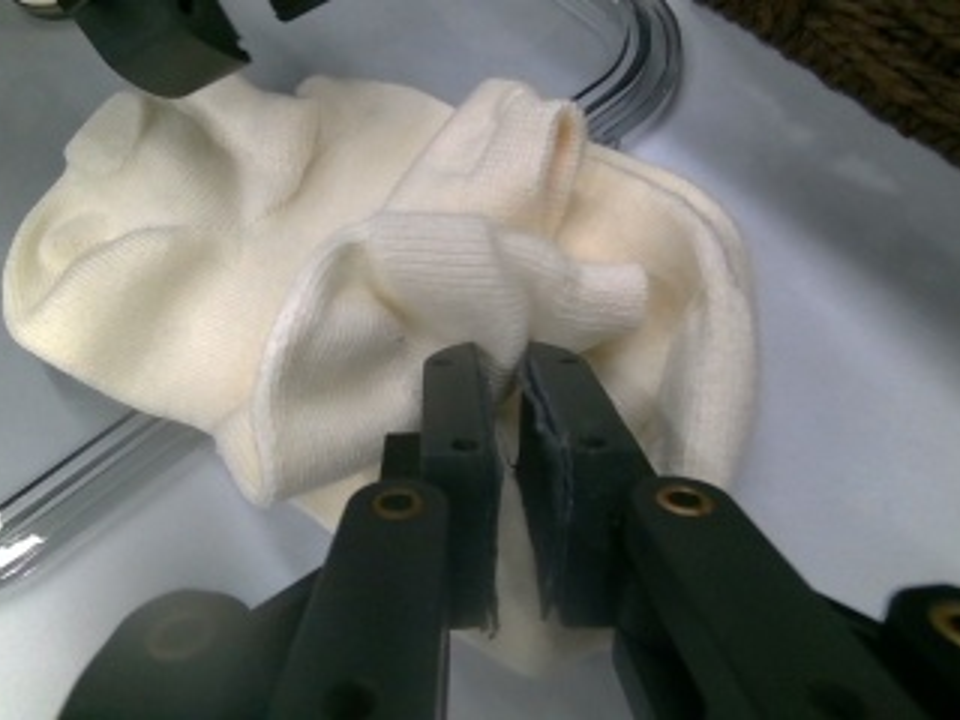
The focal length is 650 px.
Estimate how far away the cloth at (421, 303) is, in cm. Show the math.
True size ≈ 11.2 cm
Opposite edges: (4, 303), (748, 303)
Apparent size = 748 - 4 = 744 px
Depth = focal length * true size / apparent size = 650 * 11.2 / 744 = 9.8 cm
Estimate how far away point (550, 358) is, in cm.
8.5
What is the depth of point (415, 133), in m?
0.117
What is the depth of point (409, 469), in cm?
7.5
